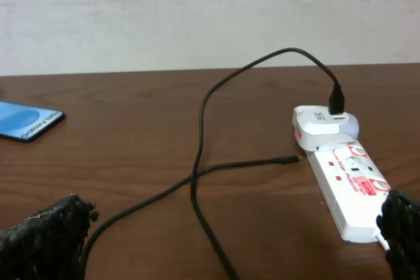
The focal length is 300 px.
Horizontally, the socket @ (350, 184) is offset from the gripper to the right.
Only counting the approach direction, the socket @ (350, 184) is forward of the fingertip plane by seventeen centimetres.
